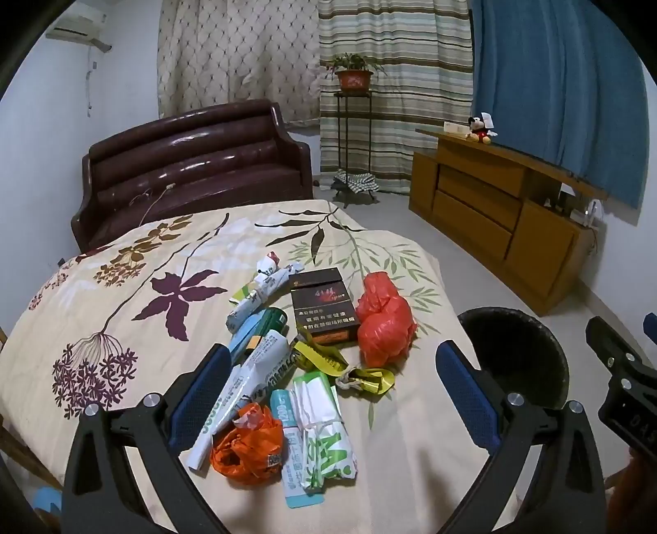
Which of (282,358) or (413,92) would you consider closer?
(282,358)

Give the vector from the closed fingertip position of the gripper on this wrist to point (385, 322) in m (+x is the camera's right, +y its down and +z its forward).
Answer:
(0.041, 0.001, 0.060)

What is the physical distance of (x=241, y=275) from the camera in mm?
306

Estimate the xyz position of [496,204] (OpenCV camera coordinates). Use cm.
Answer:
(88.1, -38.6, 110.7)

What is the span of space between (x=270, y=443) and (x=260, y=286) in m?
0.164

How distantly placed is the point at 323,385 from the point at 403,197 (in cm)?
232.0

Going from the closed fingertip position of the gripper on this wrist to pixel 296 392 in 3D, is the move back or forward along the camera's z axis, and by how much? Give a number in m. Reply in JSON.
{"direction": "forward", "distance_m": 0.037}

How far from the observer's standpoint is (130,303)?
259mm

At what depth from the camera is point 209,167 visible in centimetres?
176.3

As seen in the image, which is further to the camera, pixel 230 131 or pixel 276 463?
pixel 230 131

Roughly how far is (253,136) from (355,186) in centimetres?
104.6

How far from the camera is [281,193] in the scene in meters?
1.804

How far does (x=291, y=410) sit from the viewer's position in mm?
158

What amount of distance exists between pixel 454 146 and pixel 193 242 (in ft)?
4.864

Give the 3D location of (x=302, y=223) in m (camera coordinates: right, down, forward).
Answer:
(-0.056, -0.097, 0.455)

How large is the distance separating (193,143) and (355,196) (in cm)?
154.5

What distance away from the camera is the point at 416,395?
0.175 metres

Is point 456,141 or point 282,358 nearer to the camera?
point 282,358

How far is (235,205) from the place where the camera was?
5.336 feet

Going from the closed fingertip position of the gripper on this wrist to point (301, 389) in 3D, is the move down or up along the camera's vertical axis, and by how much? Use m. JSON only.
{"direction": "down", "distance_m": 0.047}

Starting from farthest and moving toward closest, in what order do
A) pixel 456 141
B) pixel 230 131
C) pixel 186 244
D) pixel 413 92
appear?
pixel 230 131
pixel 413 92
pixel 456 141
pixel 186 244

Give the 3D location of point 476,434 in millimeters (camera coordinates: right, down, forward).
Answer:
(48, 53, 62)

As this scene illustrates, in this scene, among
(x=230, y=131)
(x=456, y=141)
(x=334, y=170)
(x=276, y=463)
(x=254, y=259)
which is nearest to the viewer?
(x=276, y=463)

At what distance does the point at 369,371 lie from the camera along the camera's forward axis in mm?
186

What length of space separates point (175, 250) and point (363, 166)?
2.025 meters

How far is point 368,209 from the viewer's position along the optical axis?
6.559 feet

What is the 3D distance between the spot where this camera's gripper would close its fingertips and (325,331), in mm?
81
